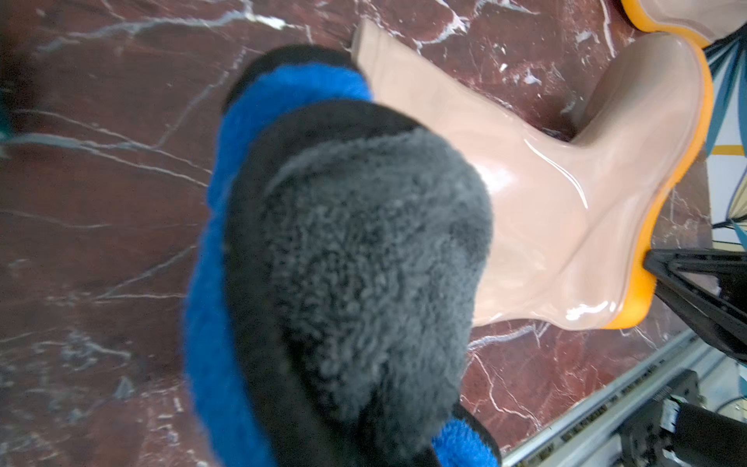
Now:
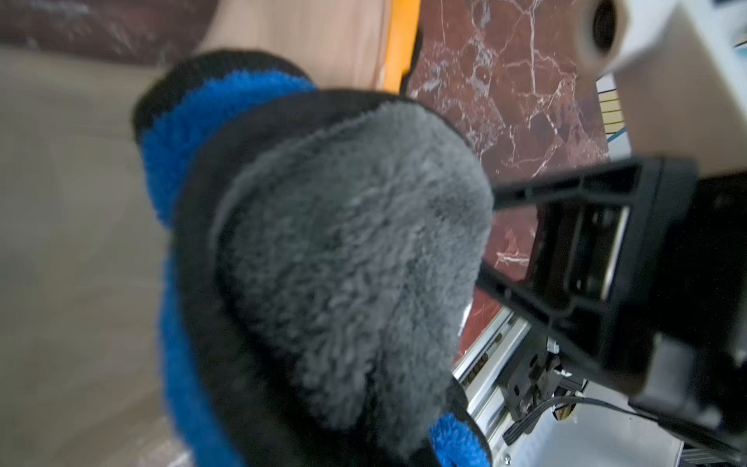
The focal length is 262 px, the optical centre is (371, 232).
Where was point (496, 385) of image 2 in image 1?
[615, 434]
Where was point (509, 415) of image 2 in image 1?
[622, 465]
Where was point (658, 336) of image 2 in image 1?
out of view
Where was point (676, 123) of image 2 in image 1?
out of view
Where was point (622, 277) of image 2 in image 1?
out of view
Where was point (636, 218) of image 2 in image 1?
out of view
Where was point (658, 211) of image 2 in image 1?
out of view
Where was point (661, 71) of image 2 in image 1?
out of view
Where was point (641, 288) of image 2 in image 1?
out of view
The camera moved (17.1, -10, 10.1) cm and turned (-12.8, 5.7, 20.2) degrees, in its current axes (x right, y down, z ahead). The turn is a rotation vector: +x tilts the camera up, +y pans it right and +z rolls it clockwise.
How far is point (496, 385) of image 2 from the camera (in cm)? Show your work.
Match in image 1: (615, 434)
Lens distortion: small, but non-square pixels can throw off triangulation
Depth ≈ 25.4 cm
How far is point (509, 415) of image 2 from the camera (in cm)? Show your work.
Match in image 1: (622, 465)
Lens distortion: small, but non-square pixels can throw off triangulation
Depth ≈ 25.4 cm
